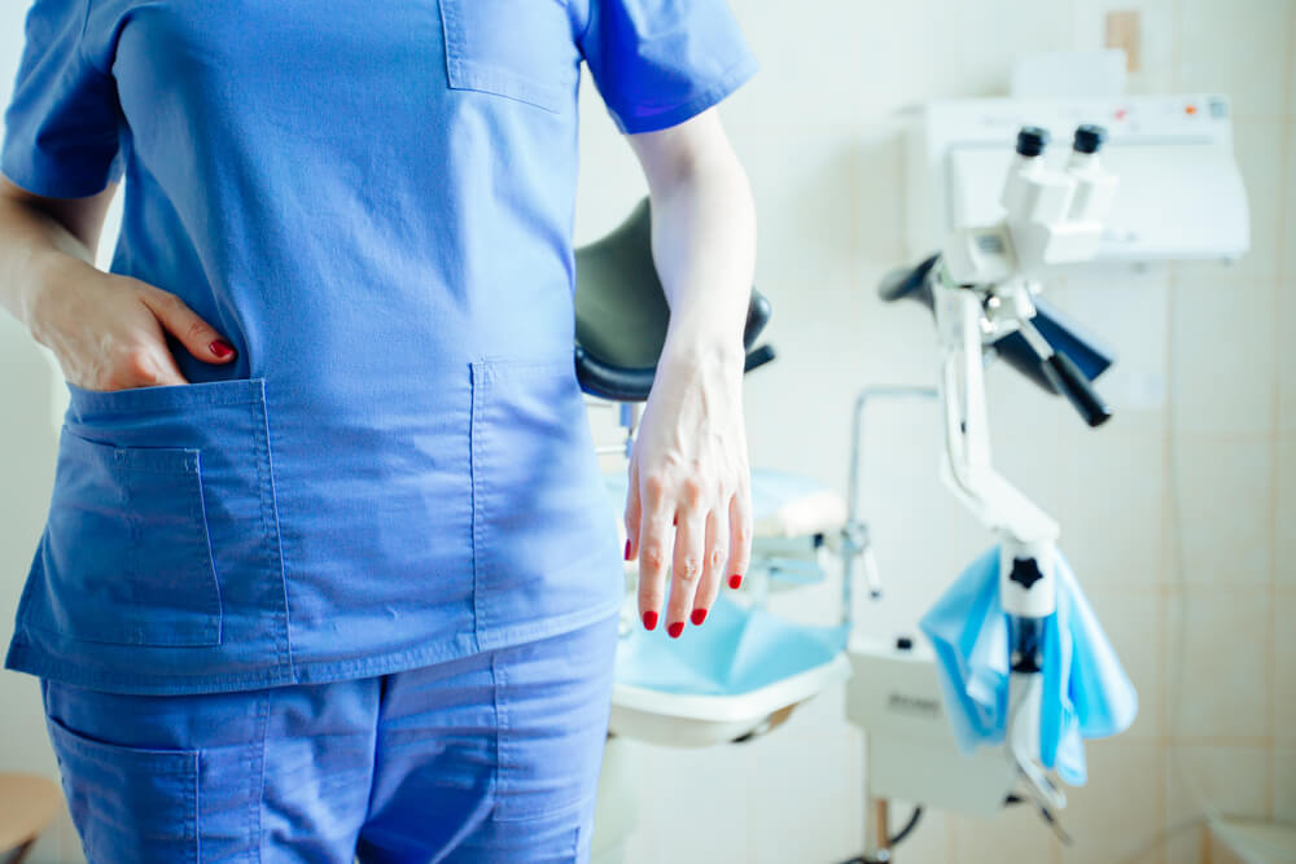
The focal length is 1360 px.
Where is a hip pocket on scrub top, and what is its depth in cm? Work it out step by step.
Location: (161, 518)
Edge pixels: (112, 643), (215, 381)
Apparent size = sqrt((215 - 112)^2 + (643 - 381)^2) = 282 px
Physical size ≈ 18.6 cm
Distance = focal length * physical size / apparent size = 1360 * 18.6 / 282 = 89.7 cm
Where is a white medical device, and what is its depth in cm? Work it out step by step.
Location: (1137, 150)
Edge pixels: (906, 161), (1240, 181)
Apparent size = sqrt((1240 - 906)^2 + (181 - 161)^2) = 335 px
Physical size ≈ 48.6 cm
Distance = focal length * physical size / apparent size = 1360 * 48.6 / 335 = 197.3 cm
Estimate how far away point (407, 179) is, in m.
0.924
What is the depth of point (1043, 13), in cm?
214.6
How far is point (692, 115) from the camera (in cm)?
101.9
